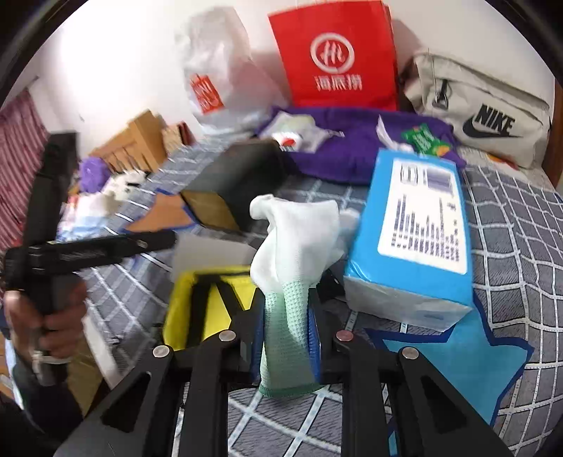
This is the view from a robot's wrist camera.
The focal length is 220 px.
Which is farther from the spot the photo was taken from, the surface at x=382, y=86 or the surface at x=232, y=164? The surface at x=382, y=86.
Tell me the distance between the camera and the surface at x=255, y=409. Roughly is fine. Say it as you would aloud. Five inches.
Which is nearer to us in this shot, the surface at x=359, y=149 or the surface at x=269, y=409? The surface at x=269, y=409.
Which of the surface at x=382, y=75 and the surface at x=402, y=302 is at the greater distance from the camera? The surface at x=382, y=75.
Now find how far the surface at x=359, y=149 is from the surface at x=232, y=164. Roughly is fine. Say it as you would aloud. Eight inches.
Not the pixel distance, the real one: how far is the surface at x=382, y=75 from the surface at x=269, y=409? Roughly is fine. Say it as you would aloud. Twenty inches.
